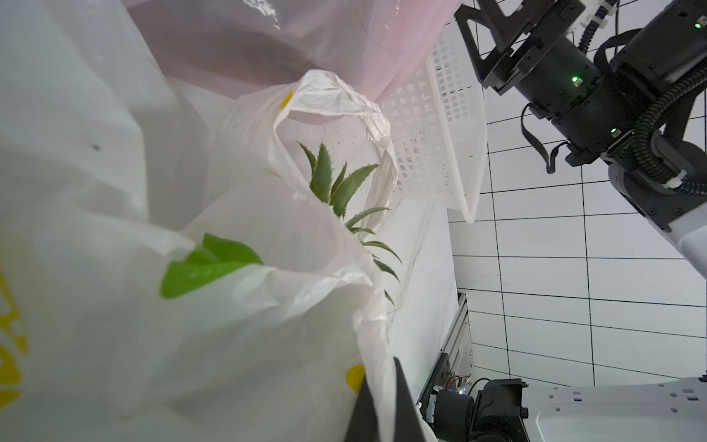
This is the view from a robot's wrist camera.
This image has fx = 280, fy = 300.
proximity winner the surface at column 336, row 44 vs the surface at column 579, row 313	the surface at column 336, row 44
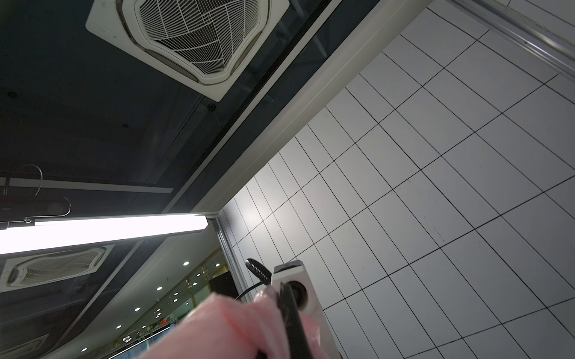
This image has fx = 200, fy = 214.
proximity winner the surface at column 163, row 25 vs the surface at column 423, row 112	the surface at column 423, row 112
